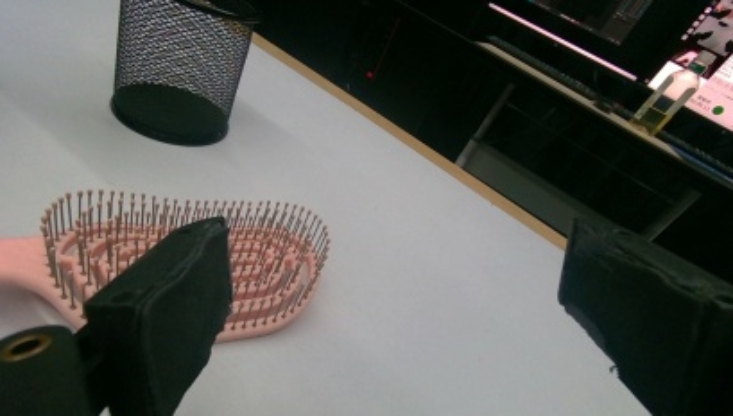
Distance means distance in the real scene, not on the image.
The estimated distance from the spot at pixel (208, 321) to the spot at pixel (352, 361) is 13.6 cm.
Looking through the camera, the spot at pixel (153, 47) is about 23.9 cm away.
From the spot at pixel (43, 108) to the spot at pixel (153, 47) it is 8.3 cm.
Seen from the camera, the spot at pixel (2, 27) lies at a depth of 29.7 cm.
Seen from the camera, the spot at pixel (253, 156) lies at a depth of 30.6 cm.
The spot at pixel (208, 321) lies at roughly 7.6 cm from the camera.
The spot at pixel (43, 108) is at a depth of 24.6 cm.
